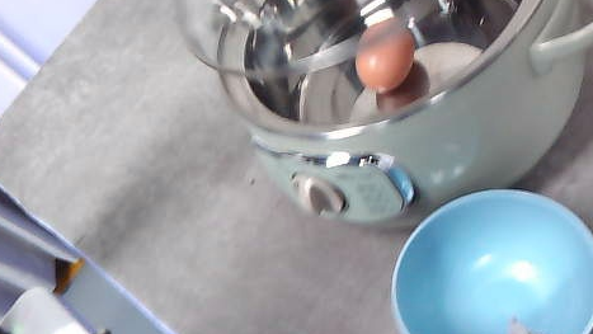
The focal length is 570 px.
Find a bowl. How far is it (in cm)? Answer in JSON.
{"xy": [499, 257], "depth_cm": 38.5}
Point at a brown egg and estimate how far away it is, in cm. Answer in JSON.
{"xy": [386, 43], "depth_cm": 41.8}
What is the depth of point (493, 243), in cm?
38.3
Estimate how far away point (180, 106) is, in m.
0.64
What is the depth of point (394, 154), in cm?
33.9
